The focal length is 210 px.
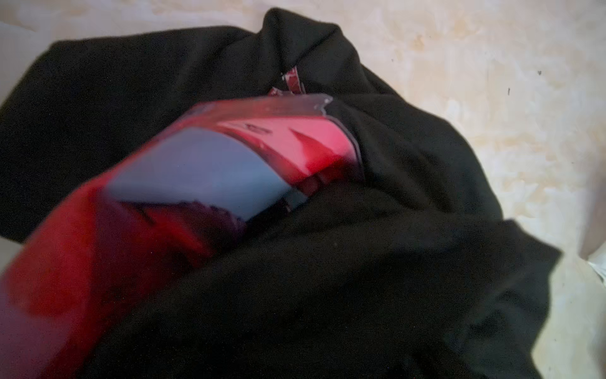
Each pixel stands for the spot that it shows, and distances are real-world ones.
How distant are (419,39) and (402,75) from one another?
0.04 metres

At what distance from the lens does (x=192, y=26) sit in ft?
0.41

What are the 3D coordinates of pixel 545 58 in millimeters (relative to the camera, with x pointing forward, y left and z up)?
(205, -230, 117)

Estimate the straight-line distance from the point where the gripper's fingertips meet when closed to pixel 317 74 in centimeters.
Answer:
11.4

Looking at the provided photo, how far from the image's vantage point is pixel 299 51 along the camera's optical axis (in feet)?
0.39

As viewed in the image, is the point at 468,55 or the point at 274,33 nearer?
the point at 274,33

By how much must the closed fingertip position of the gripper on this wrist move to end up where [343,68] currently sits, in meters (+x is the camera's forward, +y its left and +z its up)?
(0.030, -0.022, 0.115)

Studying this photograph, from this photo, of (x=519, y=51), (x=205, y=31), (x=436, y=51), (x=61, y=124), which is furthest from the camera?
(x=519, y=51)

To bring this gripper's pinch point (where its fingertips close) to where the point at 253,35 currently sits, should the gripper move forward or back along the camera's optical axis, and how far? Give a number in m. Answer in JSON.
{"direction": "forward", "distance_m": 0.025}

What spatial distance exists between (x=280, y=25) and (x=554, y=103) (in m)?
0.26

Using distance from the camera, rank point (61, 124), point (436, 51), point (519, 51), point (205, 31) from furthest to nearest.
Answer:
point (519, 51)
point (436, 51)
point (205, 31)
point (61, 124)

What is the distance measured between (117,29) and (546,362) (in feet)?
1.21

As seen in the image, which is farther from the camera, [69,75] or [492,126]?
[492,126]

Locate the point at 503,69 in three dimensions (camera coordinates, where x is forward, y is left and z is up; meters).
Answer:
(0.189, -0.175, 0.098)

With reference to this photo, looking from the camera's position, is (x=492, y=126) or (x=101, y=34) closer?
(x=101, y=34)

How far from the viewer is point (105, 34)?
115mm

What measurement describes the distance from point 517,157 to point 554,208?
0.06m

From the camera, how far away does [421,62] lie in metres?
0.17

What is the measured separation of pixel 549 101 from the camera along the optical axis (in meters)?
0.20

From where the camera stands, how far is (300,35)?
0.392 ft

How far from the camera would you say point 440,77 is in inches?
6.71

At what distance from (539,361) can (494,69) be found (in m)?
0.23

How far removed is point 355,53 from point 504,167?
0.16 m

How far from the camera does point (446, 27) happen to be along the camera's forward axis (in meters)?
0.18

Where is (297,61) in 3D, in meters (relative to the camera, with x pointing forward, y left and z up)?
(0.119, 0.005, 0.066)

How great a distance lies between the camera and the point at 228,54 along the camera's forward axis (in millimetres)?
113

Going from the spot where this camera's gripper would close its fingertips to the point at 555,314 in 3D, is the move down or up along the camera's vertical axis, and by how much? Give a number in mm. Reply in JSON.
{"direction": "down", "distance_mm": 48}
